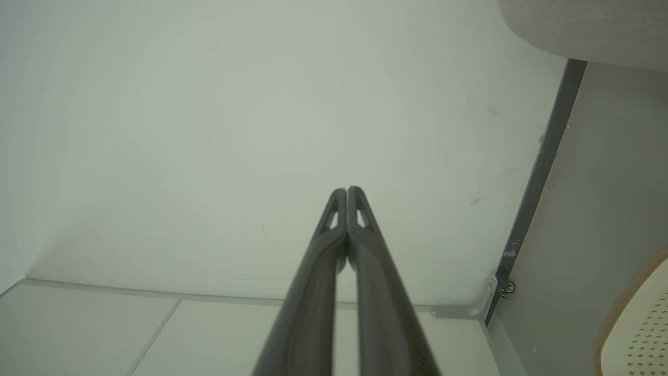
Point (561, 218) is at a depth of 695 millimetres.
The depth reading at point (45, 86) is 712 millimetres.
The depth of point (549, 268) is 728 millimetres.
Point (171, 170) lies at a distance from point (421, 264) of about 915 millimetres.
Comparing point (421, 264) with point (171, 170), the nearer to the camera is point (171, 170).
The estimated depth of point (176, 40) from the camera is 644 millimetres.
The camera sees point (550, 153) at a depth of 717 millimetres.
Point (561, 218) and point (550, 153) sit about 183 millimetres from each other.
